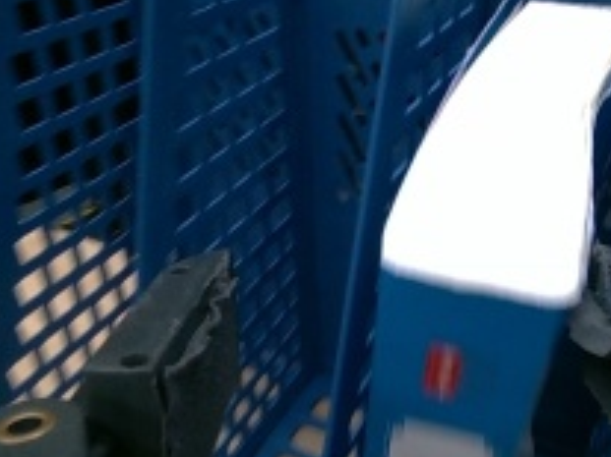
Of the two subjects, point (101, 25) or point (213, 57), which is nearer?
point (213, 57)

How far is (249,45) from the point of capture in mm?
259

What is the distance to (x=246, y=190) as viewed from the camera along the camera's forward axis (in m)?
0.281

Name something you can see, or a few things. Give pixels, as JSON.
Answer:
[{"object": "blue book", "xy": [482, 381]}]

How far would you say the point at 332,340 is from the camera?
0.370 m

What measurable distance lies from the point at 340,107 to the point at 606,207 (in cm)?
12.3

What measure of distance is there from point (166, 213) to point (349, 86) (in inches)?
4.11

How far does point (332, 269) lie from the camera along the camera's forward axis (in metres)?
0.342

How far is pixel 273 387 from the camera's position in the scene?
0.358 m

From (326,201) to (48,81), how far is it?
0.134 meters

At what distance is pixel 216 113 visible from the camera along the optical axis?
249 mm

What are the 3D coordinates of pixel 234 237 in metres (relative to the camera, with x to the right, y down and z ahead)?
(-0.030, 0.004, 0.282)

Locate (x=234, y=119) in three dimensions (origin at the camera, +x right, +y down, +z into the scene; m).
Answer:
(-0.028, -0.044, 0.263)

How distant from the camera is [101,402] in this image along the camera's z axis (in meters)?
0.069

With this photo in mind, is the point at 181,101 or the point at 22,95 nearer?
the point at 181,101

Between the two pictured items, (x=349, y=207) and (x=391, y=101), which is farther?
(x=349, y=207)

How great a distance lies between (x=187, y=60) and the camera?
23.5cm

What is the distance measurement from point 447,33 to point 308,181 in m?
0.128
